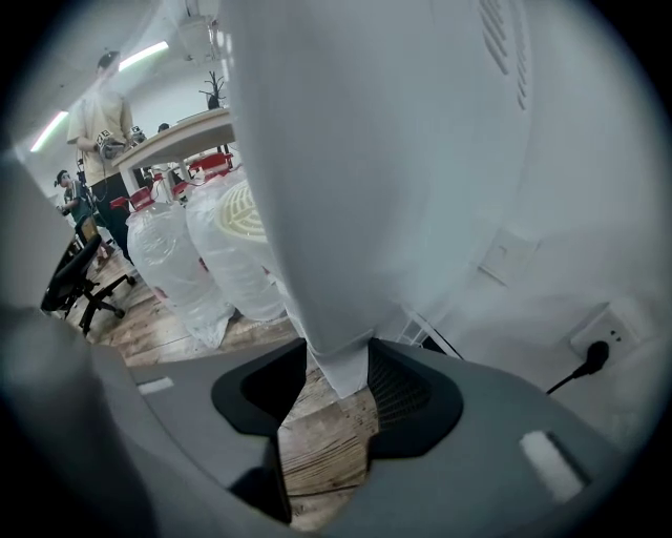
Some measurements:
Is distance camera to the surface at 382,380 smaller than 170 mm? Return a boolean.
True
Guess how far the surface at 448,393 is from the lens. Use mm. Number only.
38
I need to know if the surface at 294,335 is closer than 240 mm to the camera. Return a boolean.
False
The surface at 236,285 and the surface at 215,298: which is further from the camera?
surface at 215,298
